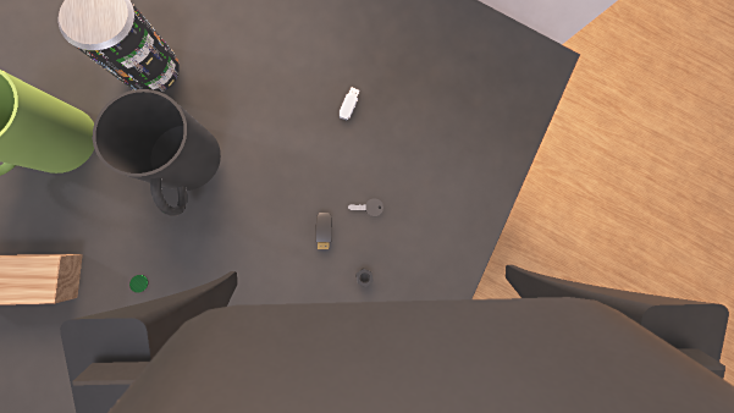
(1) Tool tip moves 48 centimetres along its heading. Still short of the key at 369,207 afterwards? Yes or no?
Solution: No
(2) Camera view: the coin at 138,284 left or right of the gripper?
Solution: Left!
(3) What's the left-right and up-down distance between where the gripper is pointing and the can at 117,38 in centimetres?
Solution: It needs 23.8 centimetres to the left and 14.7 centimetres up.
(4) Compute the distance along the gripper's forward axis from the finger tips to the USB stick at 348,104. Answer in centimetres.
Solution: Around 32.0 centimetres forward.
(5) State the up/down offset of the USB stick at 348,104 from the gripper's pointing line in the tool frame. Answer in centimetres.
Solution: I'd say 9.1 centimetres up.
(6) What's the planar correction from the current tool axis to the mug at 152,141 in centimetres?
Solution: Adjust 25.3 centimetres to the left and 4.3 centimetres up.
